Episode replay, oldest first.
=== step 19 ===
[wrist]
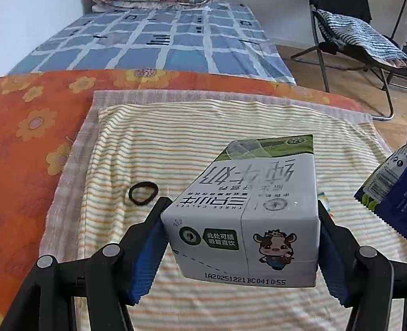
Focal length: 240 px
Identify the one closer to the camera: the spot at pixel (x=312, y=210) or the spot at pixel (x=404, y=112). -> The spot at pixel (x=312, y=210)
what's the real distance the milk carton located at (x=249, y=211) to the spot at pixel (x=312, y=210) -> 2.3 cm
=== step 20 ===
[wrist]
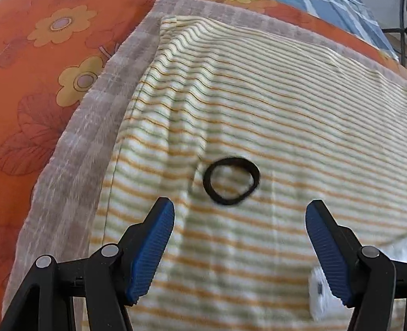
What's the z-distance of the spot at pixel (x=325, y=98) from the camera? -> 22.4 cm
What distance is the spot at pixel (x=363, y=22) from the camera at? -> 44.5 cm
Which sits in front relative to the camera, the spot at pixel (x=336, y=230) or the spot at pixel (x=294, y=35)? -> The spot at pixel (x=336, y=230)
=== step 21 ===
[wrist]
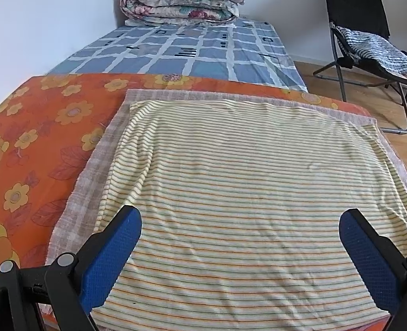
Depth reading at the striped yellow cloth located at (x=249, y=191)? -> 36.2 cm
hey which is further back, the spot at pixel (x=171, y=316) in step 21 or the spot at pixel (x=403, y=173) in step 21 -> The spot at pixel (x=403, y=173) in step 21
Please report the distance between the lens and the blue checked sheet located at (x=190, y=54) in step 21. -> 87.9 cm
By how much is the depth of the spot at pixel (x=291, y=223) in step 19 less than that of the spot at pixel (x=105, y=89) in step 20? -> 11.8 cm
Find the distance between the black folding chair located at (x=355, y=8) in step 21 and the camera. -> 115.5 cm
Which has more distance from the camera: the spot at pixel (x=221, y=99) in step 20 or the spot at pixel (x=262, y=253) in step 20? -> The spot at pixel (x=221, y=99) in step 20
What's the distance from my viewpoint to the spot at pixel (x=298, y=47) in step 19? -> 165.0 cm
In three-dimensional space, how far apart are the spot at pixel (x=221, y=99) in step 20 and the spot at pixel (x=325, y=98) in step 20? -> 11.6 cm
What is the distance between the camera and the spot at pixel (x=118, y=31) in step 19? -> 83.1 cm
